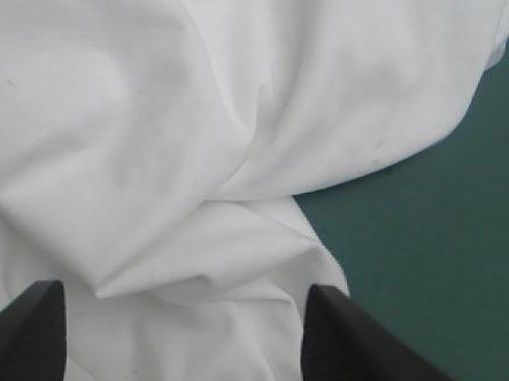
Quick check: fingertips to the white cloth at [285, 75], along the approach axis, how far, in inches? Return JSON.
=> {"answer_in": 5.4}
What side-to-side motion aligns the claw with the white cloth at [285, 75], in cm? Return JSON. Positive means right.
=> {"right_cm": 4.4}
